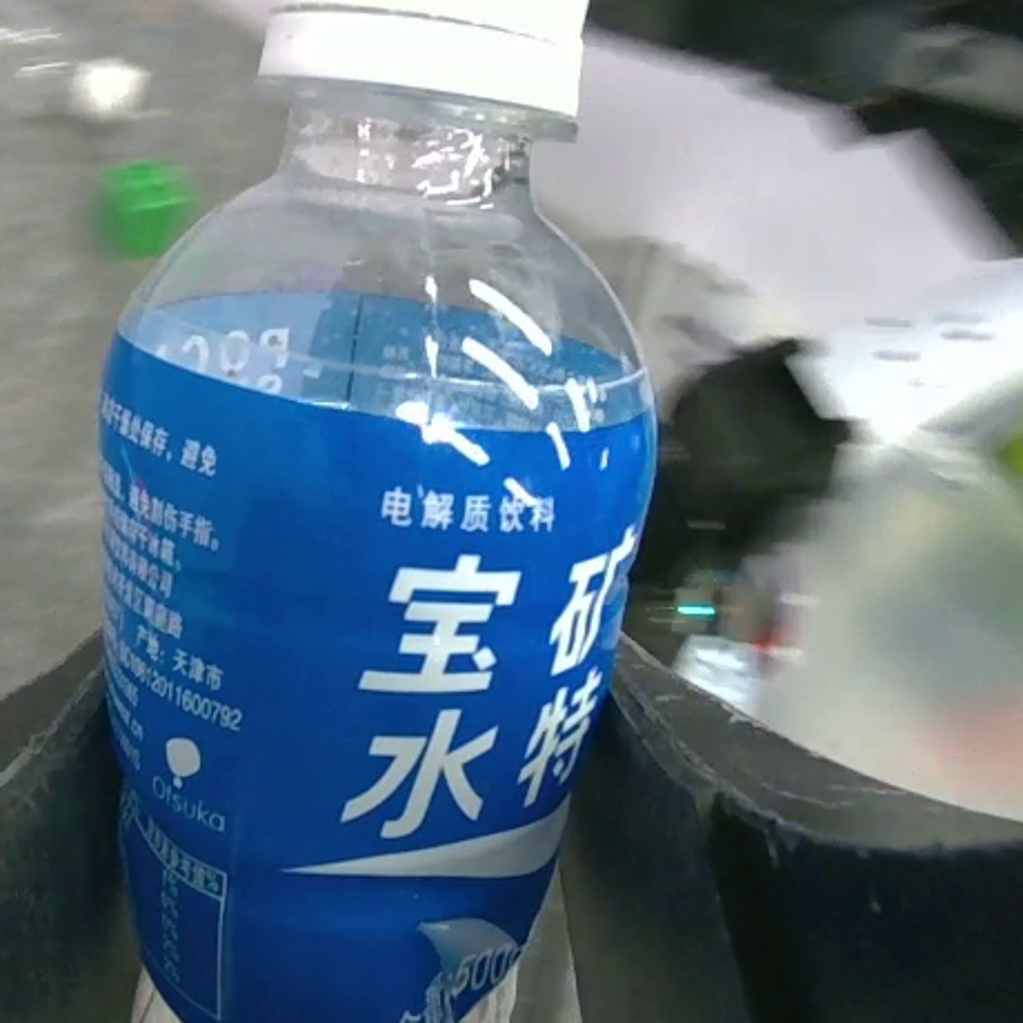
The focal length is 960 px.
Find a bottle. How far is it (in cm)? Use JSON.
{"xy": [376, 405], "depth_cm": 7.6}
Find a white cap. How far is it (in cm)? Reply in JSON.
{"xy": [441, 23], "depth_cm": 8.0}
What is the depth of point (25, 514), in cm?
41.5
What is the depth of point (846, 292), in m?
0.74
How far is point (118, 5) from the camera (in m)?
0.63
